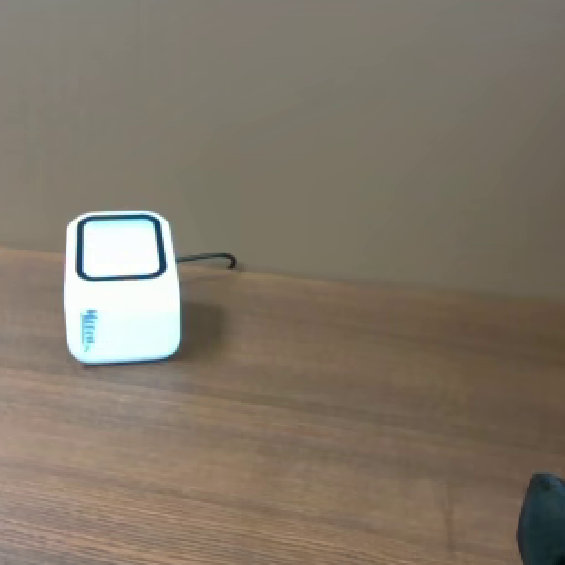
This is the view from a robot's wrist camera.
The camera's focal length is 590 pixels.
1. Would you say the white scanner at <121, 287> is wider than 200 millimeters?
no
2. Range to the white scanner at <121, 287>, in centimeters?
45.8
